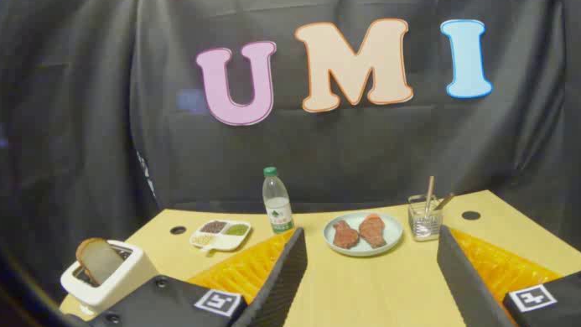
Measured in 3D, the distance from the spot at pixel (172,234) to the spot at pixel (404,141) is 87.5 cm.
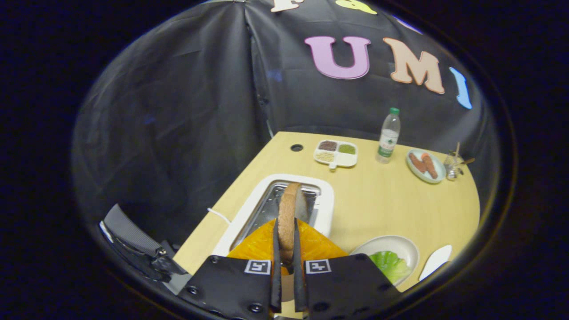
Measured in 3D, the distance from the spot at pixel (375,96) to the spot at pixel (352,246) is 74.2 cm.
